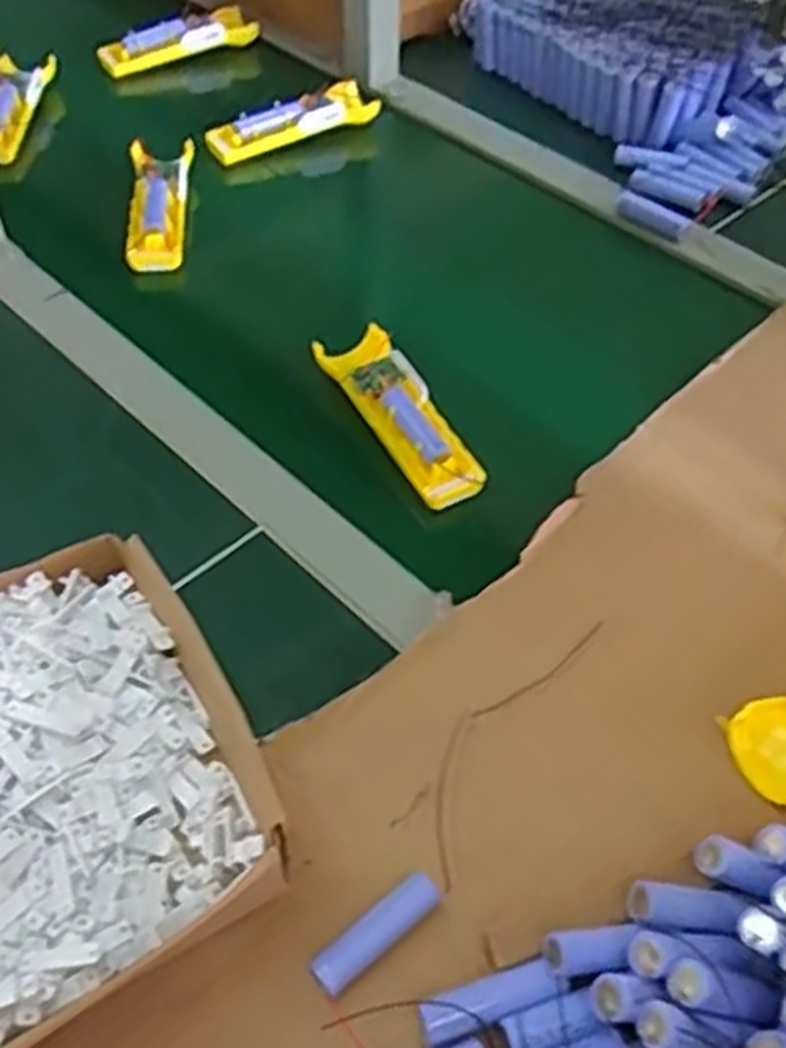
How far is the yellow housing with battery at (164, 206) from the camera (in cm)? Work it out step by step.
Endpoints: (140, 139), (135, 273)
True size: about 11.5 cm
Size in pixels = sqrt((140 - 135)^2 + (273 - 139)^2) = 134 px
Focal length: about 1000 px
Distance from the camera = focal length * true size / size in pixels = 1000 * 11.5 / 134 = 85.8 cm
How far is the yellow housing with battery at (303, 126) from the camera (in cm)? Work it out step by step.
Endpoints: (210, 153), (380, 100)
True size: about 17.1 cm
Size in pixels = sqrt((380 - 210)^2 + (153 - 100)^2) = 178 px
Distance from the camera = focal length * true size / size in pixels = 1000 * 17.1 / 178 = 96.1 cm
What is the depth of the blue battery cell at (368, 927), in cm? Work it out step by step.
Endpoints: (318, 983), (432, 880)
True size: about 7.1 cm
Size in pixels = sqrt((432 - 318)^2 + (983 - 880)^2) = 154 px
Distance from the camera = focal length * true size / size in pixels = 1000 * 7.1 / 154 = 46.1 cm
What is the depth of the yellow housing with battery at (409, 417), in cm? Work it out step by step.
Endpoints: (316, 341), (448, 509)
True size: about 14.8 cm
Size in pixels = sqrt((448 - 316)^2 + (509 - 341)^2) = 214 px
Distance from the camera = focal length * true size / size in pixels = 1000 * 14.8 / 214 = 69.2 cm
